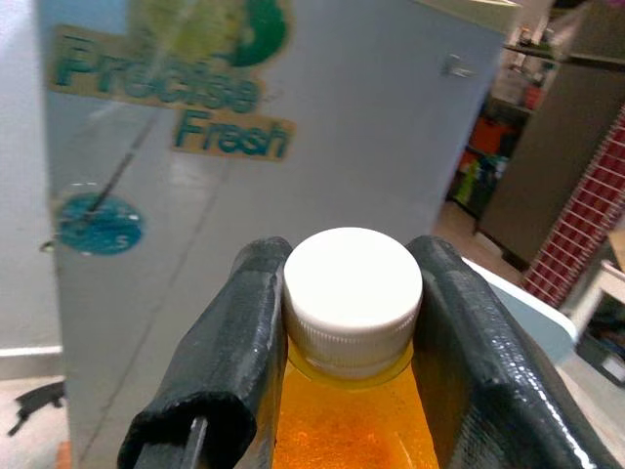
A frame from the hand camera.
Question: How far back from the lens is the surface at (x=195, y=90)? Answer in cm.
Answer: Maybe 32.4 cm.

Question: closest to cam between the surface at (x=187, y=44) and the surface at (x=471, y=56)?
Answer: The surface at (x=187, y=44) is the nearer one.

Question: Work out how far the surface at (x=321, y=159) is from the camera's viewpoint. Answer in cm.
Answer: I'd say 39.9 cm.

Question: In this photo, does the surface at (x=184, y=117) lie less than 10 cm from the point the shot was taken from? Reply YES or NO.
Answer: NO

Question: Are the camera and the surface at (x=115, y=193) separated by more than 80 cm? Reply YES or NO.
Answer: NO

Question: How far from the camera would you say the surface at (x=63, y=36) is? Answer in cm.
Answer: 28.1 cm.

